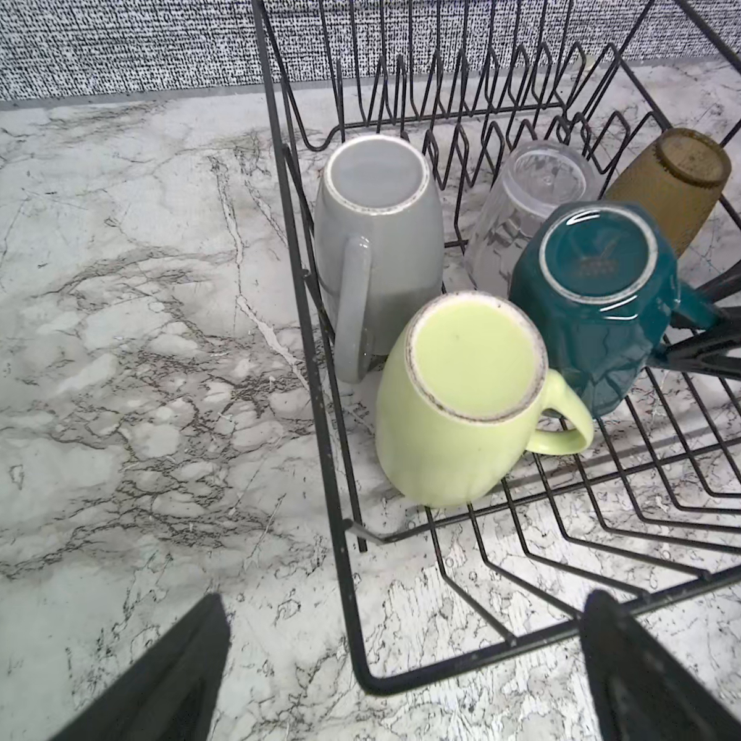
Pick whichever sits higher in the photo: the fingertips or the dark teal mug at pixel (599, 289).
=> The dark teal mug at pixel (599, 289)
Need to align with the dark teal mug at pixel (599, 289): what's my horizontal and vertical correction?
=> Right by 8.8 centimetres, up by 3.9 centimetres
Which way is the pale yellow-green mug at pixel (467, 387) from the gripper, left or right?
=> Right
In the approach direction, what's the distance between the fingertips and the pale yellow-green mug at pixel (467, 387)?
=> 7.8 centimetres
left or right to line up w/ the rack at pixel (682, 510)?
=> Right
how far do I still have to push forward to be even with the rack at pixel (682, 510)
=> 13.7 centimetres
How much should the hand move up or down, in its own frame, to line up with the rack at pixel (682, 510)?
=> Down by 10.2 centimetres
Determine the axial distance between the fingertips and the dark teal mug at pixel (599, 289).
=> 11.5 centimetres
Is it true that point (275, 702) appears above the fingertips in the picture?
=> No
